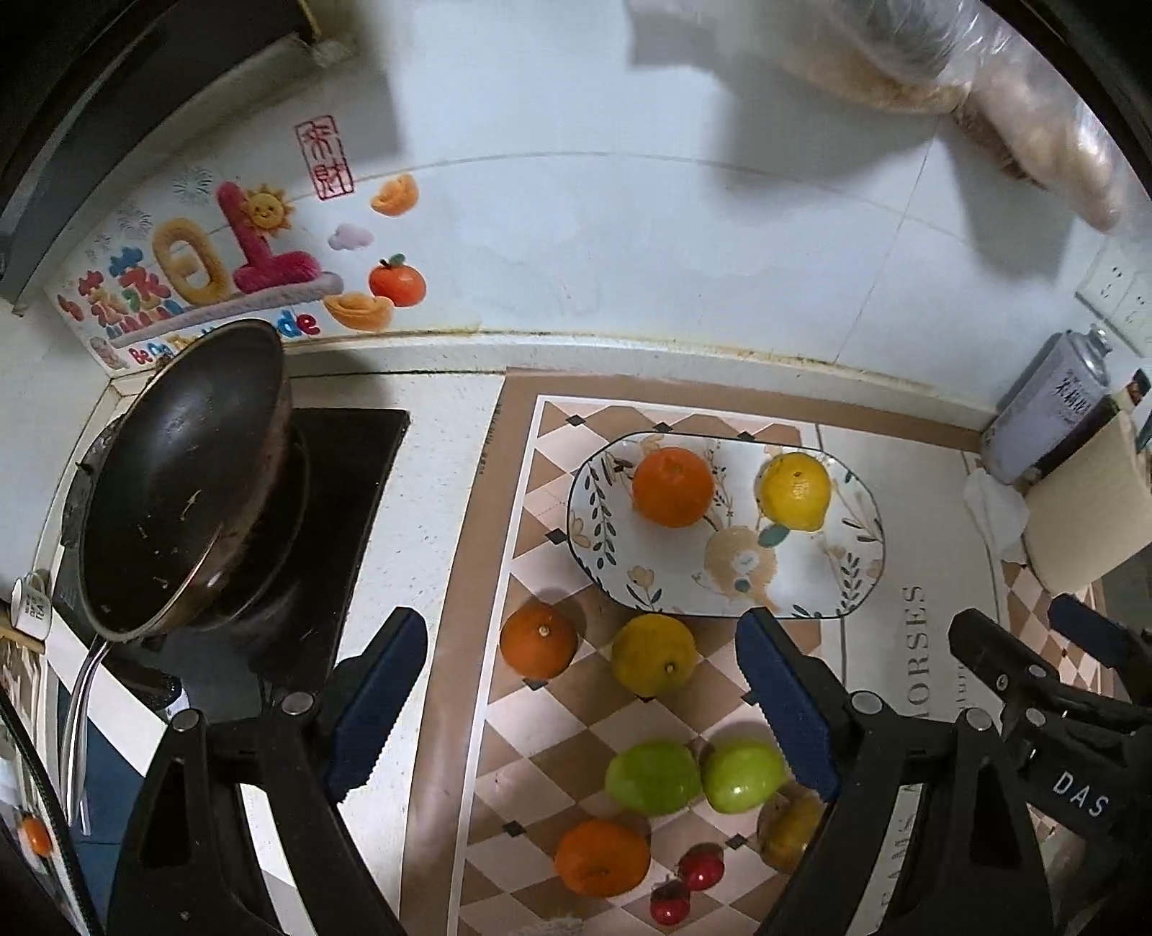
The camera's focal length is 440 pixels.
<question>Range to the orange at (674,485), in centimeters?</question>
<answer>32.4 cm</answer>
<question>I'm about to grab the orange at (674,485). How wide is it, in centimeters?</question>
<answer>6.3 cm</answer>
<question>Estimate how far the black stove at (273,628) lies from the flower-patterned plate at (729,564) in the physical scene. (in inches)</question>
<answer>16.1 in</answer>
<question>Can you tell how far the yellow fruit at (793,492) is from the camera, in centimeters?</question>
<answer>31.8 cm</answer>
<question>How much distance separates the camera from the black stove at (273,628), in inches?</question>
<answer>12.6 in</answer>
